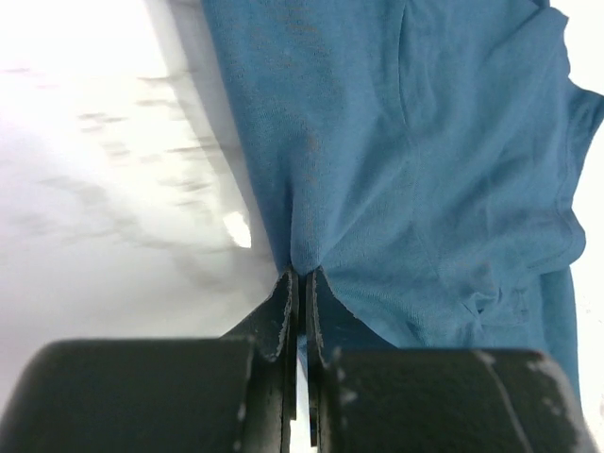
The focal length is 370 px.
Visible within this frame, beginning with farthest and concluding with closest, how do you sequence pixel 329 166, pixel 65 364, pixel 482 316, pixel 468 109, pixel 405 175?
pixel 482 316
pixel 468 109
pixel 405 175
pixel 329 166
pixel 65 364

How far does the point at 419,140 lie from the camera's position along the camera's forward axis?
0.183 metres

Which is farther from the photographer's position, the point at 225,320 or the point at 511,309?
the point at 511,309

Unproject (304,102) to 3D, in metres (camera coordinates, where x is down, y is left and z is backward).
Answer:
(-0.050, 0.001, -0.147)

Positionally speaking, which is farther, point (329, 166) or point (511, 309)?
point (511, 309)

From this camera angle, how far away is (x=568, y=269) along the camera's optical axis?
0.269 meters

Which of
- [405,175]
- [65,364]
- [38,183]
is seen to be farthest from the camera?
[405,175]

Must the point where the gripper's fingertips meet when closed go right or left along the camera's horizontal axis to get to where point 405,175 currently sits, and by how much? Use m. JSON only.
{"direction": "right", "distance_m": 0.049}

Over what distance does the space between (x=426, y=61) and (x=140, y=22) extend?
0.432 ft

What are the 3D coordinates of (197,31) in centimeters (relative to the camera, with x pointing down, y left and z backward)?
(-6.6, 3.7, -12.4)

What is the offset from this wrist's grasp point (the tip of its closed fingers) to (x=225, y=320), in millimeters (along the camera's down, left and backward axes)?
(17, 30, 9)

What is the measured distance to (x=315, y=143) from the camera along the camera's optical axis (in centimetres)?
14.8

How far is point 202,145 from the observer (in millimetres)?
129

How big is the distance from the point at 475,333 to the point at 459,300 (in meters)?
0.029

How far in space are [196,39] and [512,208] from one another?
0.653 ft

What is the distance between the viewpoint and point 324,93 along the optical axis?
0.151 metres

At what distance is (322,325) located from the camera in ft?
0.285

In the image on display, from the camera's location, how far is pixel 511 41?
213 millimetres

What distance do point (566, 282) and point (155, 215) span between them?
285mm

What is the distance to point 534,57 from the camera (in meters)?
0.220

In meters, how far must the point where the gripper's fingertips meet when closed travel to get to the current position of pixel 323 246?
0.014

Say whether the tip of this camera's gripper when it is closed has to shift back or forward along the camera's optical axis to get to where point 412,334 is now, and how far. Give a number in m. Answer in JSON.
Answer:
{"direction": "forward", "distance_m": 0.041}

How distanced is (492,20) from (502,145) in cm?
7.0

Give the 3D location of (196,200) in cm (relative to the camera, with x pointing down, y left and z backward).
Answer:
(-1.0, 3.9, -13.0)

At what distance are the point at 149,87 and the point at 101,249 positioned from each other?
54 mm

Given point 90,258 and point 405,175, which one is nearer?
point 90,258

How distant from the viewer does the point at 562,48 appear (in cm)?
23.5
